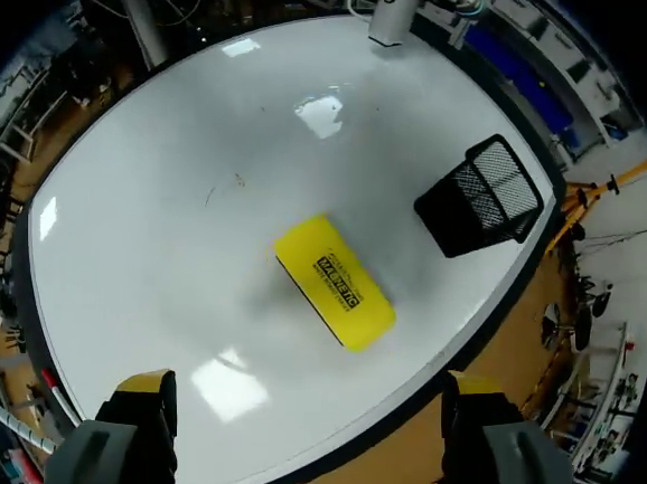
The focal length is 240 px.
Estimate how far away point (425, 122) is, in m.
0.236
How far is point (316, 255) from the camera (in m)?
0.181
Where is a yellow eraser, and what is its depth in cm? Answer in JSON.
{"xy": [331, 278], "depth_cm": 17.9}
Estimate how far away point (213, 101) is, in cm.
22.4
